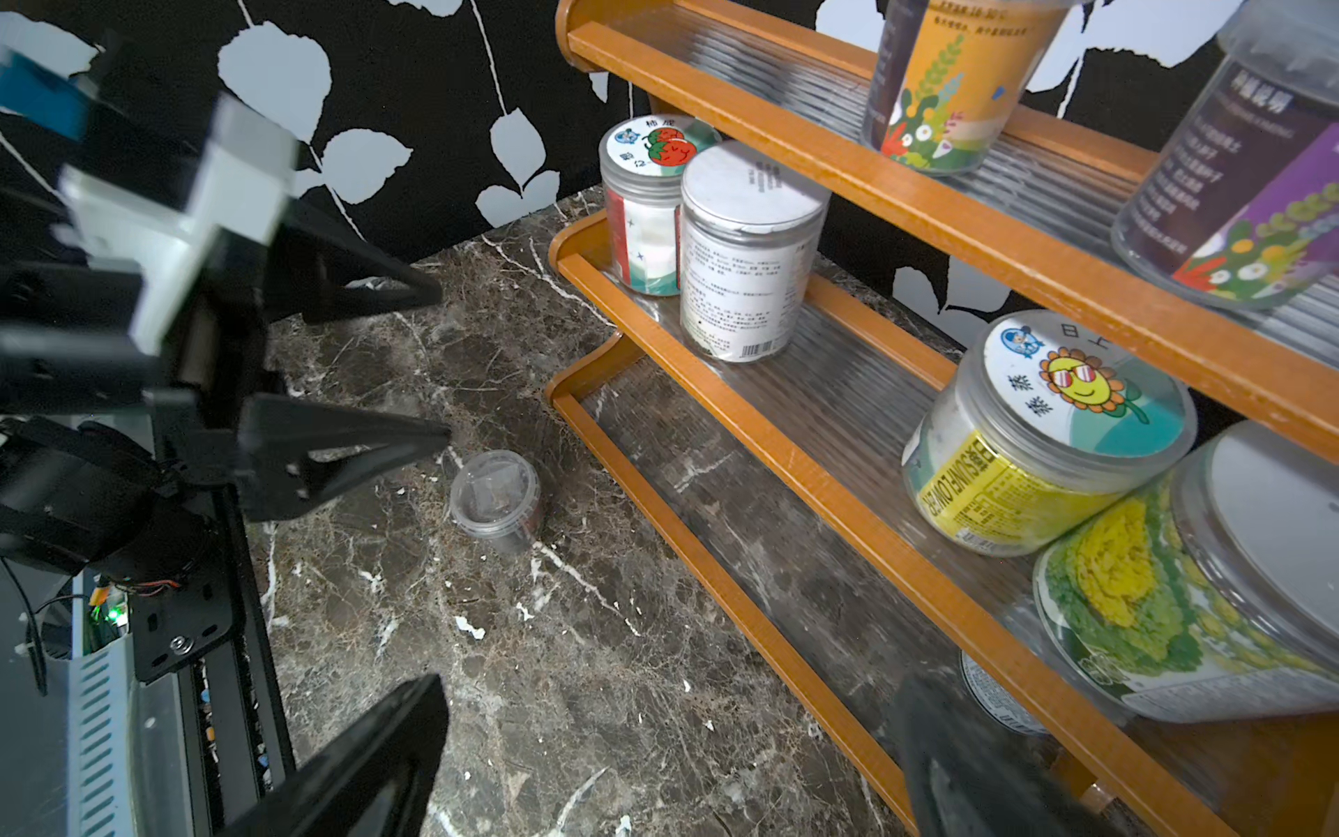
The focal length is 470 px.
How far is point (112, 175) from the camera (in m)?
0.140
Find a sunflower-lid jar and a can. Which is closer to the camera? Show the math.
Sunflower-lid jar: pixel (1057, 423), depth ≈ 18.8 cm
Can: pixel (755, 210), depth ≈ 24.8 cm
Compare the depths: 18.8 < 24.8
Answer: sunflower-lid jar
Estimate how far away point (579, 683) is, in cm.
36.0
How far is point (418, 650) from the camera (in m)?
0.376
